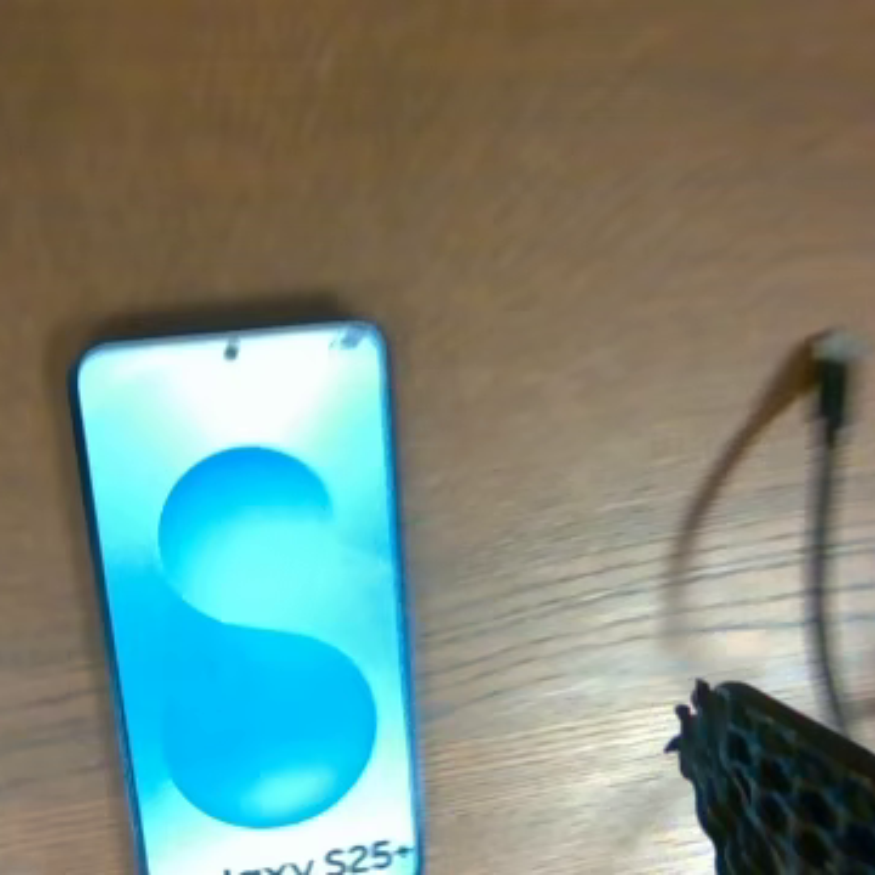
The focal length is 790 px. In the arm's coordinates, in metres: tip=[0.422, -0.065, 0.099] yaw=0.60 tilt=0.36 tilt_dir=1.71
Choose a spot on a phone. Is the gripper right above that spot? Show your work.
Phone: at (232, 421)
Where the gripper would land: (266, 523)
Gap right in the picture ≈ -0.008 m
Gap up in the picture ≈ 0.025 m
Picture right, in the arm's axes = (cos(yaw), sin(yaw)) = (cos(0.60), sin(0.60)) = (0.825, 0.565)
Picture up, in the arm's axes = (-sin(yaw), cos(yaw)) = (-0.565, 0.825)
Move = gap right · picture right + gap up · picture up = -0.008 · (0.825, 0.565) + 0.025 · (-0.565, 0.825) = (-0.021, 0.016) m
Goal = tip + move = (0.422, -0.065) + (-0.021, 0.016) = (0.401, -0.049) m
Length of the move = √((-0.021)² + 0.016²) = 0.026 m
Lined up (within 0.02 m)? 0.026 ≥ 0.02, so no
